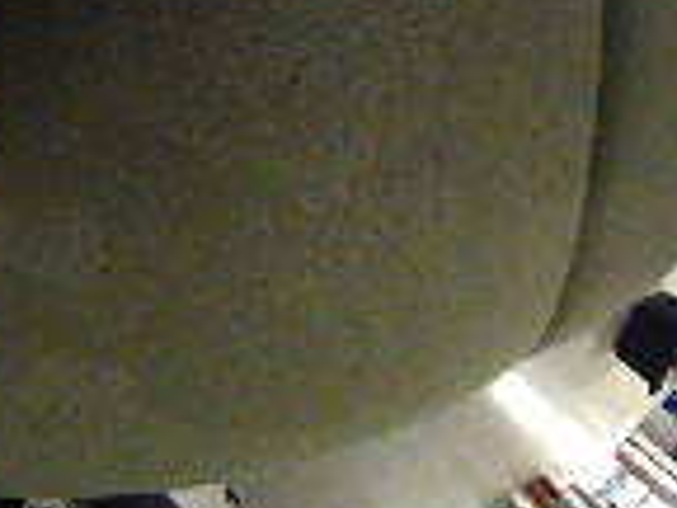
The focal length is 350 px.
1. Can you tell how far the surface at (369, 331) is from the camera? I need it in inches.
The estimated depth of the surface at (369, 331) from the camera is 5.4 inches.
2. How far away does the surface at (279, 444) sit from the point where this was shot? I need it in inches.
Seen from the camera, the surface at (279, 444) lies at a depth of 6.1 inches.
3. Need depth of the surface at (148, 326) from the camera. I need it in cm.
The surface at (148, 326) has a depth from the camera of 10.5 centimetres.
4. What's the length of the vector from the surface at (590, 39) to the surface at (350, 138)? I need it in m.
A string stretched from the surface at (590, 39) to the surface at (350, 138) would measure 0.123 metres.
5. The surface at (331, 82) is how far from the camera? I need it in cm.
The surface at (331, 82) sits 8.9 centimetres from the camera.
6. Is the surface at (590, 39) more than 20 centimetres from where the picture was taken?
no
